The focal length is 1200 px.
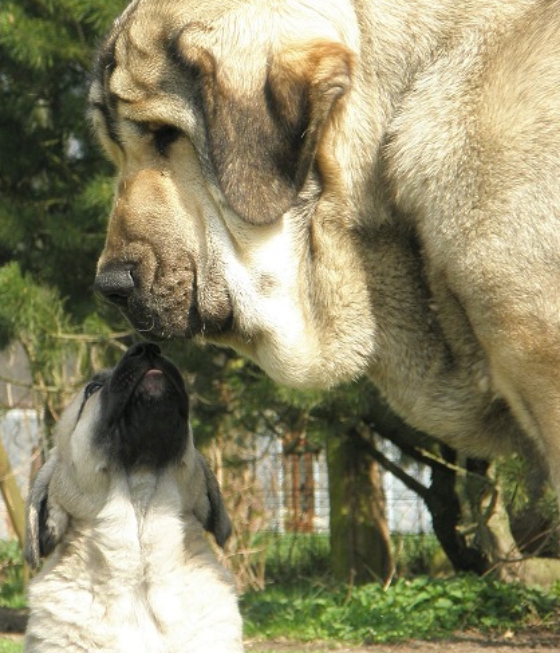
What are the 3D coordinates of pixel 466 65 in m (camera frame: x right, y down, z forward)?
(0.37, -0.52, 2.41)

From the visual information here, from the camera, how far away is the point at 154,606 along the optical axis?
372 centimetres

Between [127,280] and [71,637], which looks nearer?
[127,280]

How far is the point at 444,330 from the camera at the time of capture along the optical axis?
250 centimetres

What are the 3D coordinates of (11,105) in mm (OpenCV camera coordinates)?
(-1861, -1531, 8279)

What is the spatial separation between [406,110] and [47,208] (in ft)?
20.2

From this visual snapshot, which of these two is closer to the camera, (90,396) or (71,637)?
(71,637)

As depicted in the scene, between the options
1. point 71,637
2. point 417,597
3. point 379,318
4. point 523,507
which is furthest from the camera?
point 417,597

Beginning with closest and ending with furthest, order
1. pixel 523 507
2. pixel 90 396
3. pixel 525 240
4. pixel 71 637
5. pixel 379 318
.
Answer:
pixel 525 240 < pixel 379 318 < pixel 71 637 < pixel 90 396 < pixel 523 507

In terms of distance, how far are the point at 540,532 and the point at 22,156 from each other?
15.0 ft

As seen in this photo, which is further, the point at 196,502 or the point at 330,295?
the point at 196,502

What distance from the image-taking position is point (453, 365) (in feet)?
8.29

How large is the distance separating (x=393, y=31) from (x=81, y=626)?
6.88 ft

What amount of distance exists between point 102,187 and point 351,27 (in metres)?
4.84

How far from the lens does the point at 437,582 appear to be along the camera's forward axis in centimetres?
876

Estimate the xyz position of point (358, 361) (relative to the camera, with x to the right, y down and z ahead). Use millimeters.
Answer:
(176, 78, 2707)

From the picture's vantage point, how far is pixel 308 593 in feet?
30.9

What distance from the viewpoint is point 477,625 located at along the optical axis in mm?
8341

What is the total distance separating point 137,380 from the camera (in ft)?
13.5

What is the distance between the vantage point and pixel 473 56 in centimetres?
241

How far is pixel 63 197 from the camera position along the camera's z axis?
8.39m

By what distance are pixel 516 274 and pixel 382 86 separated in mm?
559

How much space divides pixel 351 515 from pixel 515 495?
3.05 metres
